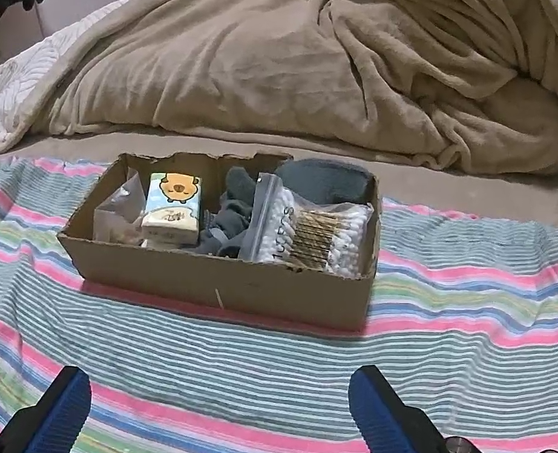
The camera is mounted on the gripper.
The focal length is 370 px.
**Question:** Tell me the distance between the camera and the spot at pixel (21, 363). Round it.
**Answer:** 10 inches

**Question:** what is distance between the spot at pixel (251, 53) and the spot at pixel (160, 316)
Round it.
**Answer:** 16 inches

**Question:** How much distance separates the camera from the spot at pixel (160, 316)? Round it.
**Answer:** 11 inches

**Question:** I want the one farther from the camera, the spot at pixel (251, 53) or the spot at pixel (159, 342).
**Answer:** the spot at pixel (251, 53)

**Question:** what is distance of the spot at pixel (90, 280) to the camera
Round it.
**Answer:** 12 inches

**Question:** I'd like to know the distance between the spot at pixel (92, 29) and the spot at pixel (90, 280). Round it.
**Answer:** 23 inches

